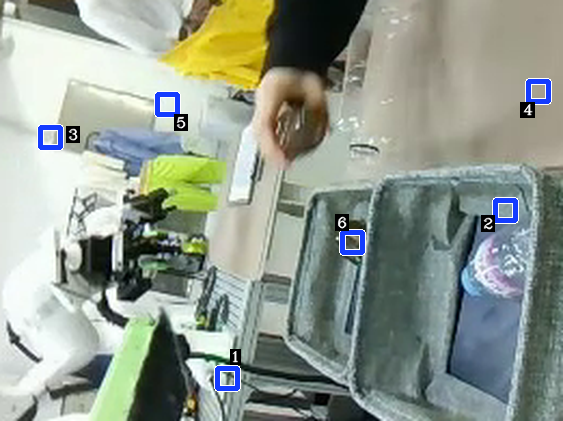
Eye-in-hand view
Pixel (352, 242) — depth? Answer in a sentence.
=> The camera is 1.05 m from pixel (352, 242).
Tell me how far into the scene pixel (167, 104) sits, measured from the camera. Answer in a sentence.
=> The camera is 5.44 m from pixel (167, 104).
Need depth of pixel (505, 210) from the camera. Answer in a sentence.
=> I'd estimate 0.69 m.
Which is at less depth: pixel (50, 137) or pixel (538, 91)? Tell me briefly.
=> Going with pixel (538, 91).
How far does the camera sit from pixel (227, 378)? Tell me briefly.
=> Roughly 2.47 m from the viewpoint.
